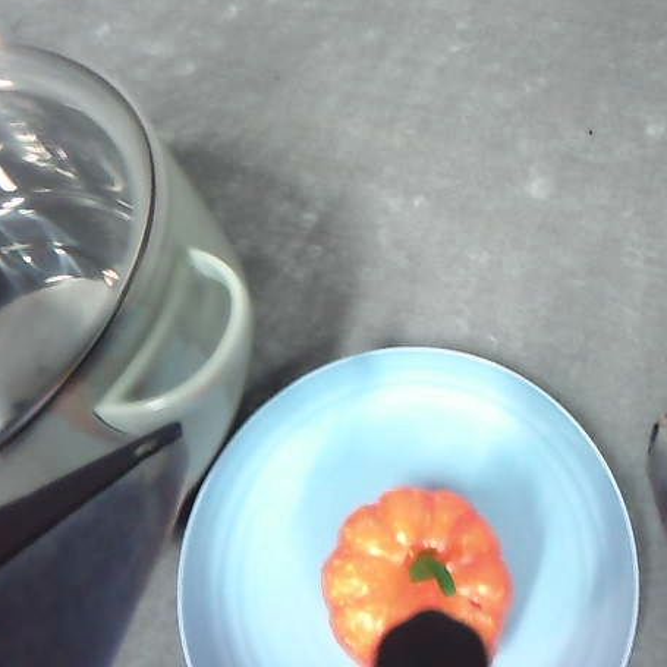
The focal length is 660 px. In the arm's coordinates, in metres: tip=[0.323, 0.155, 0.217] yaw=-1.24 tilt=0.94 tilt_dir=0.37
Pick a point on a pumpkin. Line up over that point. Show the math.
Pumpkin: at (415, 573)
Spot straight below the gripper: (433, 581)
Gap right in the image ≈ -0.007 m
Gap up in the image ≈ 0.002 m
Image right, in the arm's axes = (cos(yaw), sin(yaw)) = (cos(-1.24), sin(-1.24)) = (0.325, -0.946)
Image up, in the arm's axes = (-sin(yaw), cos(yaw)) = (0.946, 0.325)
Move = gap right * image right + gap up * image up = -0.007 * (0.325, -0.946) + 0.002 * (0.946, 0.325) = (0.000, 0.007) m
New position = tip + move = (0.323, 0.155) + (0.000, 0.007) = (0.323, 0.162) m
Distance to move = sqrt(0.000^2 + 0.007^2) = 0.007 m
Lined up before the move (within 0.02 m)? 0.007 < 0.02, so yes
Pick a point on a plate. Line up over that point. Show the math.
Plate: at (541, 447)
Spot straight below the gripper: (433, 581)
Gap right in the image ≈ 0.053 m
Gap up in the image ≈ 0.072 m
Image right, in the arm's axes = (cos(yaw), sin(yaw)) = (cos(-1.24), sin(-1.24)) = (0.325, -0.946)
Image up, in the arm's axes = (-sin(yaw), cos(yaw)) = (0.946, 0.325)
Move = gap right * image right + gap up * image up = 0.053 * (0.325, -0.946) + 0.072 * (0.946, 0.325) = (0.085, -0.027) m
New position = tip + move = (0.323, 0.155) + (0.085, -0.027) = (0.408, 0.128) m
Distance to move = sqrt(0.085^2 + (-0.027)^2) = 0.089 m
Lined up before the move (within 0.02 m)? 0.089 >= 0.02, so no
